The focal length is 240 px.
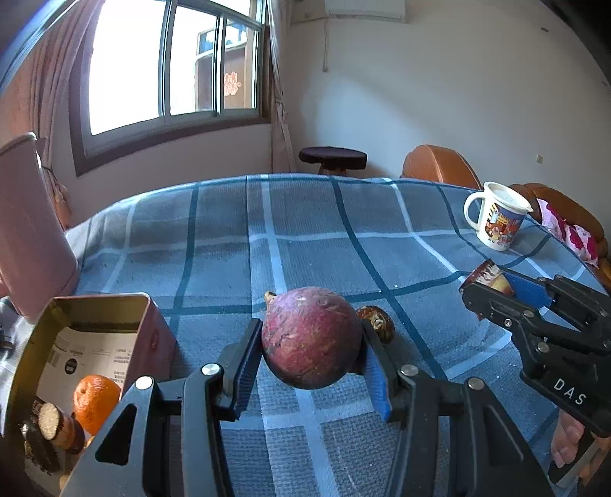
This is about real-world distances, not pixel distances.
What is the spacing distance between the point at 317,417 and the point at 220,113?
6.241ft

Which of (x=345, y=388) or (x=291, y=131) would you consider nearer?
(x=345, y=388)

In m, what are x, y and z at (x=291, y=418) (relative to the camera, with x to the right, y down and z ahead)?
(-0.010, 0.098, 0.125)

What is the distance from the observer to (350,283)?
23.6 cm

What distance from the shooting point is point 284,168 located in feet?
7.552

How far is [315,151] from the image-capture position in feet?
6.417

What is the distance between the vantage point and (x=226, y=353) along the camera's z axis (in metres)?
0.088

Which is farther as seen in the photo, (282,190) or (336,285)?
(282,190)

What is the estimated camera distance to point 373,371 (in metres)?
0.083

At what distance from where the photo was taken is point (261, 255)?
26.1 centimetres

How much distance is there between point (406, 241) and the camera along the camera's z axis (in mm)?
307

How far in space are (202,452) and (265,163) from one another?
2.390 m

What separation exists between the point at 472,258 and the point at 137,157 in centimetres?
132.9

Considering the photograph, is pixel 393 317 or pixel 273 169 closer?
pixel 393 317

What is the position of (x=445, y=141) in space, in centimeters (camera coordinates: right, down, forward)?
(142.5, -126.0, 187.3)

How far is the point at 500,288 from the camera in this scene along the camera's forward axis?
0.362ft

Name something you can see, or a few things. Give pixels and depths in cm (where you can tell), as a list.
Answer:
- round dark red fruit (311, 338): 8.6 cm
- small brown fruit (378, 323)
- open tin box (96, 336)

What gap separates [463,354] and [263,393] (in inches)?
6.59
